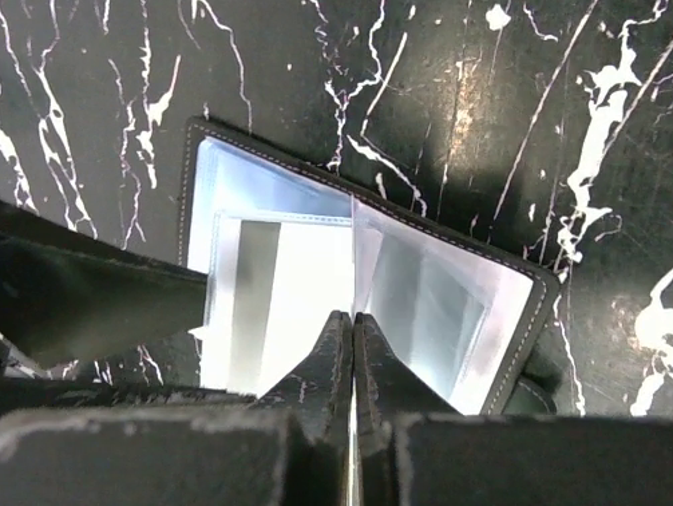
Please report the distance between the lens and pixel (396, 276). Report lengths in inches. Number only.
7.3
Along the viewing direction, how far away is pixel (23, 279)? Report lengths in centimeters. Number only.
16.0
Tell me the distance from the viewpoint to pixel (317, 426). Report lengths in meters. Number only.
0.073
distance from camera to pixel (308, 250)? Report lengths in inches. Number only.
7.3
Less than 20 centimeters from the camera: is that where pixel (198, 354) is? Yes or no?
no
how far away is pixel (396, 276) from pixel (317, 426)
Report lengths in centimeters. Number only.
11.7
